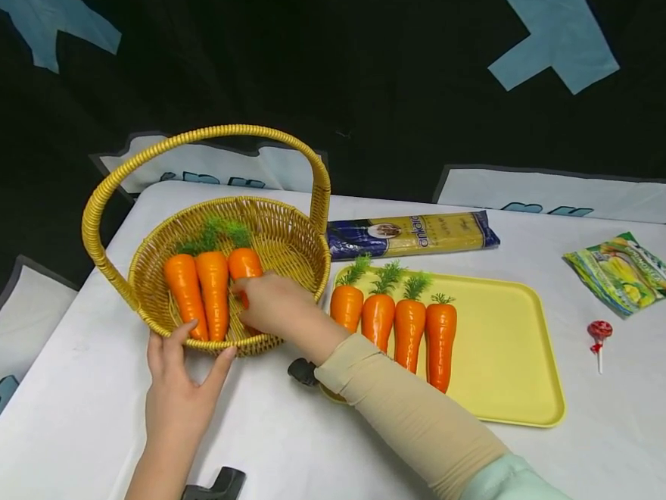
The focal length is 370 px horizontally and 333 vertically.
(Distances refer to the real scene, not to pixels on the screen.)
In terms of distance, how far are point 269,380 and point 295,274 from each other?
17.2 cm

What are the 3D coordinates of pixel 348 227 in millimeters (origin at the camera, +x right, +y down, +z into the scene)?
(26, -42, 598)

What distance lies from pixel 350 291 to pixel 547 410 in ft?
0.962

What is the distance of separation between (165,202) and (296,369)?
41.3 centimetres

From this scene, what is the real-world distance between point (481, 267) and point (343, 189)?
0.898ft

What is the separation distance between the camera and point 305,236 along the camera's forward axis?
56.6cm

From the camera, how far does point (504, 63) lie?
42.5 cm

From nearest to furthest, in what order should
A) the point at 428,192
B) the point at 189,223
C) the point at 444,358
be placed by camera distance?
the point at 444,358, the point at 189,223, the point at 428,192

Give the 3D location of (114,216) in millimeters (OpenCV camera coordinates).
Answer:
(-363, -62, 626)

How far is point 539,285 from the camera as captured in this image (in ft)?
1.847

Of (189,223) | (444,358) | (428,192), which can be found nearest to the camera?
(444,358)

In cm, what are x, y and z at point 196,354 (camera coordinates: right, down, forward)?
(-17.7, 15.2, 48.7)

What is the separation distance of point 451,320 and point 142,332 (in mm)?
411

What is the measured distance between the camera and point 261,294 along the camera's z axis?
417mm

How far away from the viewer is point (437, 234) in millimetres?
586

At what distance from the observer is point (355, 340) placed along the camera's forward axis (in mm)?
366

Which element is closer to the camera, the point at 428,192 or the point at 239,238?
the point at 239,238

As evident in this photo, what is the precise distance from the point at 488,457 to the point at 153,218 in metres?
0.587

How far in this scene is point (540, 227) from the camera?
636mm

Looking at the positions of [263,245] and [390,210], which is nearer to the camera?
[263,245]

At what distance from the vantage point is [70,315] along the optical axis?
517 mm

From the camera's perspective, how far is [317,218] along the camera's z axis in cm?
49.9

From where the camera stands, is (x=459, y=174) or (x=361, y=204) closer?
(x=459, y=174)
